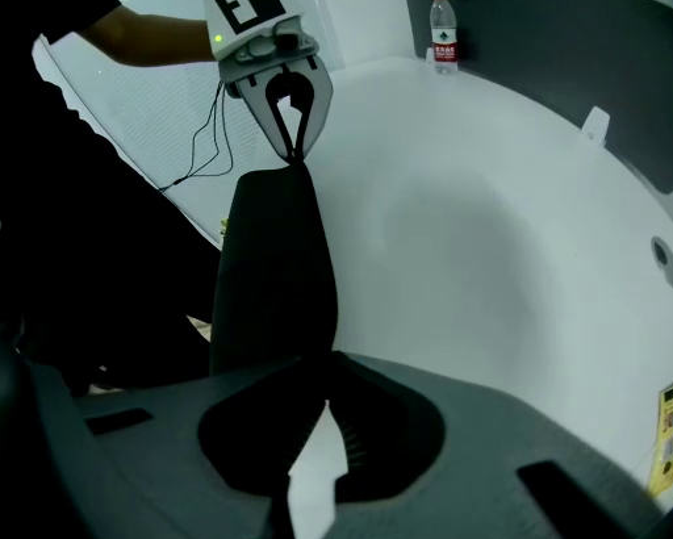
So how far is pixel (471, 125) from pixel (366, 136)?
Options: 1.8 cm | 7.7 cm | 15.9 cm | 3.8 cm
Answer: 15.9 cm
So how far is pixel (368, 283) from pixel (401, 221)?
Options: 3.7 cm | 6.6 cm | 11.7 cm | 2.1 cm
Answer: 6.6 cm
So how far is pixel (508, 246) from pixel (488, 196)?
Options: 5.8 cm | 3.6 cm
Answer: 5.8 cm
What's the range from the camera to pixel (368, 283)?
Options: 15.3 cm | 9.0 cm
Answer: 15.3 cm
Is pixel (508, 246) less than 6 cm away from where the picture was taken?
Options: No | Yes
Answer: No
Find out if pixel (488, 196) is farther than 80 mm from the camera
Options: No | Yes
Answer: Yes
